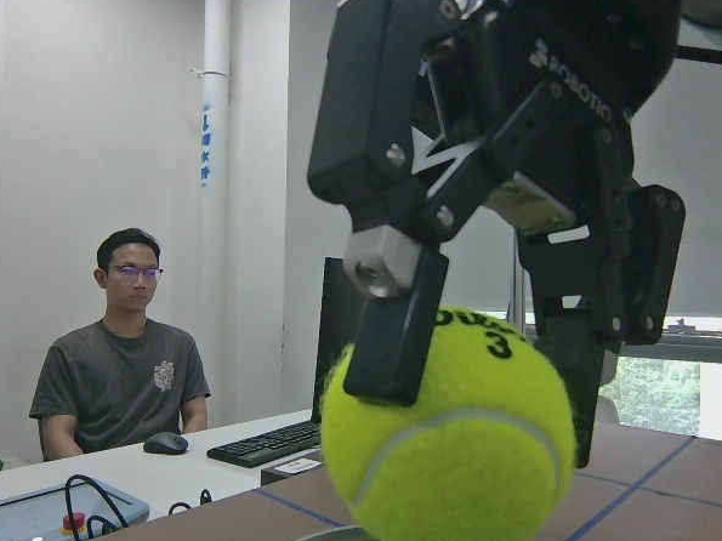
- sensor-to-spot at pixel <586, 216> distance: 0.2 m
- the spot at pixel <124, 348> camera depth: 1.7 m
- estimated depth of the spot at pixel <257, 353>: 2.5 m
- further back: the spot at pixel <432, 77> or the spot at pixel <204, 141>: the spot at pixel <204, 141>
- more remote of the spot at pixel <646, 516> and the spot at pixel <192, 263>: the spot at pixel <192, 263>
- the spot at pixel <586, 216> to the spot at pixel <646, 516> dist: 0.7 m
